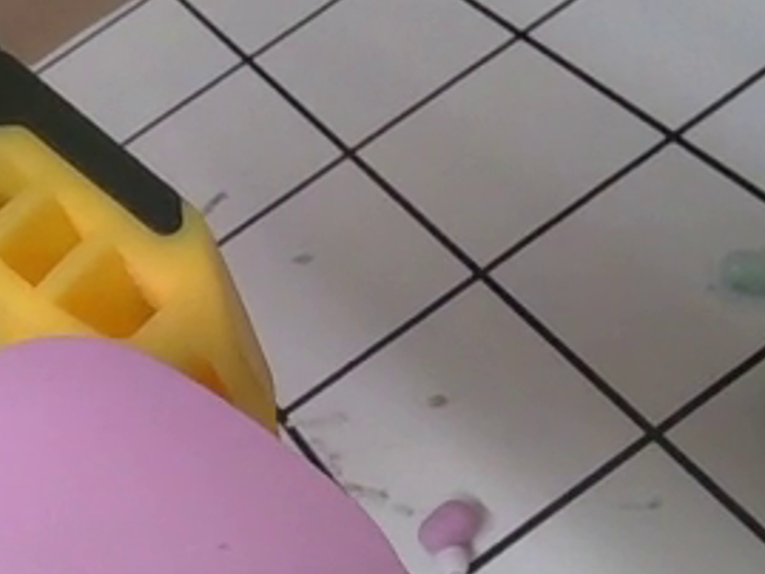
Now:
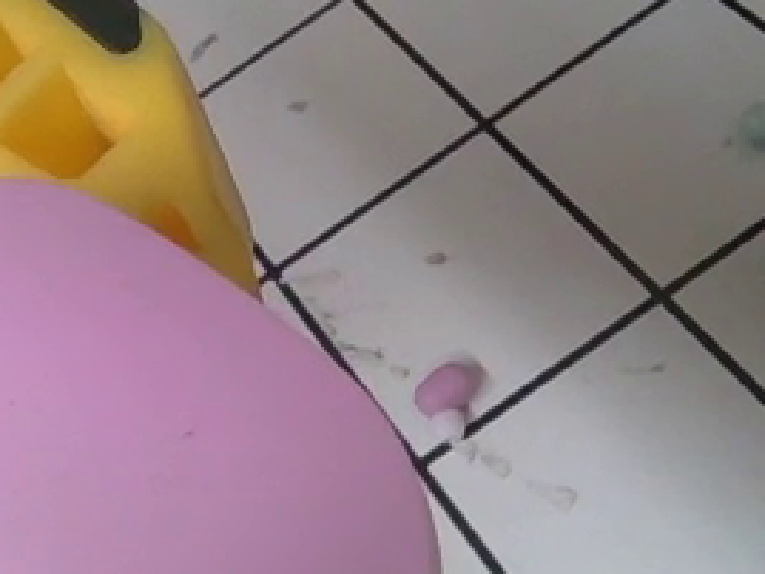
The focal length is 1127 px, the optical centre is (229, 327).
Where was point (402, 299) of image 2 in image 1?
[405, 440]
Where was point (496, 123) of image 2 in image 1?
[490, 272]
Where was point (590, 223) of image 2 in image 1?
[583, 365]
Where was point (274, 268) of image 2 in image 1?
[282, 411]
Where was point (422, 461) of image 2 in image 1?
out of view
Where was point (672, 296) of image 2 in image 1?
[665, 434]
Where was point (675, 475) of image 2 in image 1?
out of view
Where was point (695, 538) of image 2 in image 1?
out of view
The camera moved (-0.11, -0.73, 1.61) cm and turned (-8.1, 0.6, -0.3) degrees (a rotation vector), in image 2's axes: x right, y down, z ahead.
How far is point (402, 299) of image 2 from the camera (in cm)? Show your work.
Same point in image 1: (405, 440)
Lens distortion: small
With the camera's turn undone = (405, 440) rotated by (8.1, -0.6, 0.3) degrees = (392, 281)
Shift in y = 281 − 299 = -18 px
Pixels from centre = 281 − 327 = -46 px
Depth = (focal length × move down − pixels from centre × move ahead) / shift = (1127 × (-0.73) − (-46) × 1.61) / (-18) = (-822.71 − (-74.06)) / (-18) = -748.65 / (-18) = 41.6 cm
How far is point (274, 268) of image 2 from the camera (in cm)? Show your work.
Same point in image 1: (282, 411)
Lens distortion: small
With the camera's turn undone = (282, 411) rotated by (8.1, -0.6, 0.3) degrees = (270, 252)
Shift in y = 252 − 268 = -16 px
Pixels from centre = 252 − 327 = -75 px
Depth = (focal length × move down − pixels from centre × move ahead) / shift = (1127 × (-0.73) − (-75) × 1.61) / (-16) = (-822.71 − (-120.75)) / (-16) = -701.96 / (-16) = 43.9 cm
